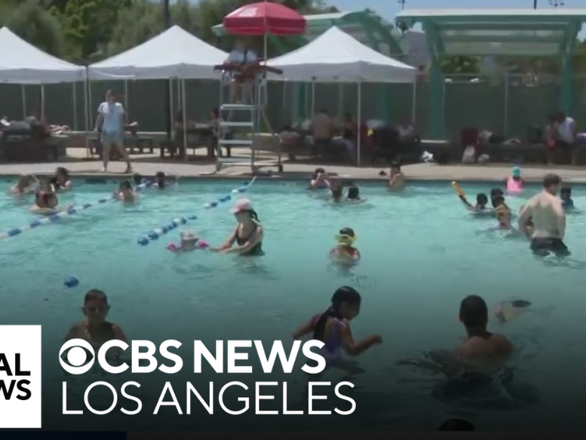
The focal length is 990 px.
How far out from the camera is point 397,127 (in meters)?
17.2

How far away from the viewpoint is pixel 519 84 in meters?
19.0

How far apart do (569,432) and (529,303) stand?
364cm

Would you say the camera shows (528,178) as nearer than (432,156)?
Yes

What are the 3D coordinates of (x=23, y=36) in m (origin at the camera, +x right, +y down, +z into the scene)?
(-6.39, -4.34, 23.77)

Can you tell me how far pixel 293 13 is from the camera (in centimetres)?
1354

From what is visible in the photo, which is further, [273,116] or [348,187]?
[273,116]

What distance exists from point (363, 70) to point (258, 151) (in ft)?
8.80

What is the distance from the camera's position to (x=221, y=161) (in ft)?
50.5

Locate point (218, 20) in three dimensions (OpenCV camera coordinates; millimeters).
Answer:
(-1196, -3211, 15951)

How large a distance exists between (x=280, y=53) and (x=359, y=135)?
4.49 meters

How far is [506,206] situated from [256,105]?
5698 millimetres

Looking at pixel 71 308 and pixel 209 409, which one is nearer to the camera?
pixel 209 409

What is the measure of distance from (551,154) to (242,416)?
13609 mm

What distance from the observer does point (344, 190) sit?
1319 cm

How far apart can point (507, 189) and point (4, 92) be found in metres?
12.8

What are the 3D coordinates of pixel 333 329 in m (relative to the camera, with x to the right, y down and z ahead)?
(0.21, 0.56, 5.02)

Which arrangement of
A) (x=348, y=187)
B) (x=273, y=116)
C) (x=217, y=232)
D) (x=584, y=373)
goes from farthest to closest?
(x=273, y=116), (x=348, y=187), (x=217, y=232), (x=584, y=373)

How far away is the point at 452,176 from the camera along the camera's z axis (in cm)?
1440

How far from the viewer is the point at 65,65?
643 inches

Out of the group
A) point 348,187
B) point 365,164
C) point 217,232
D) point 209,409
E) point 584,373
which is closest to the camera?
point 209,409

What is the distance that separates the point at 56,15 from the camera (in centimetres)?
2469

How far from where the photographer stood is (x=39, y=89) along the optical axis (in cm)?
2253
